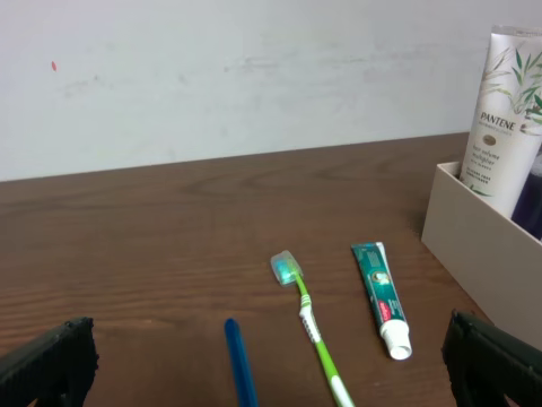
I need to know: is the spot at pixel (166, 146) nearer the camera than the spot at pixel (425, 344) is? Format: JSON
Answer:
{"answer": false}
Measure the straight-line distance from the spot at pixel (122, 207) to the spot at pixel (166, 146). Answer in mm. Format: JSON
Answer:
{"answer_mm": 150}
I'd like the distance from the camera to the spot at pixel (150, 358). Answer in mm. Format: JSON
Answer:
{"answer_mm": 291}
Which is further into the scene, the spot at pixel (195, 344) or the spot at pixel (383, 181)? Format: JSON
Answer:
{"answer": "spot at pixel (383, 181)"}
